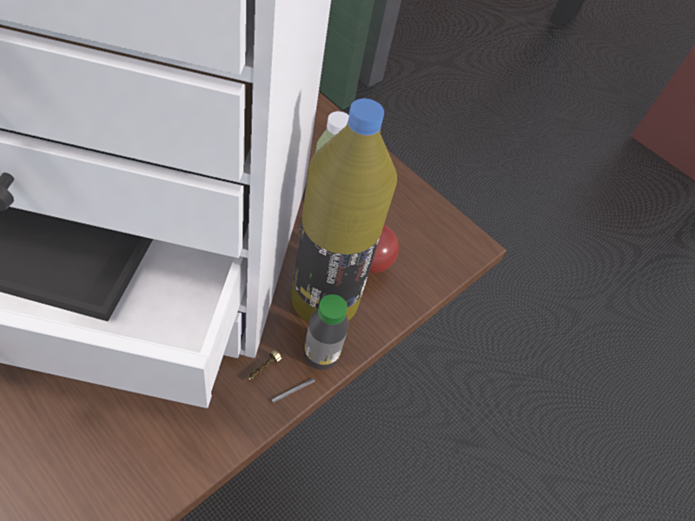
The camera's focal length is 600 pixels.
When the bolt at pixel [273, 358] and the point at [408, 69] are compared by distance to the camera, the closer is the bolt at pixel [273, 358].
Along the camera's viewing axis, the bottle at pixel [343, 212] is fifty-eight centimetres out.
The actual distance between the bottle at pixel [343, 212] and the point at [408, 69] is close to two hundred twenty-four centimetres.
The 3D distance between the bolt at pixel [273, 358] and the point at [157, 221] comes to twenty-five centimetres.
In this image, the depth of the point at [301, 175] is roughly seventy-nine centimetres.
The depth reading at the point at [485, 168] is two hundred thirty-five centimetres.
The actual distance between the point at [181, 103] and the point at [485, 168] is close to two hundred seven centimetres.
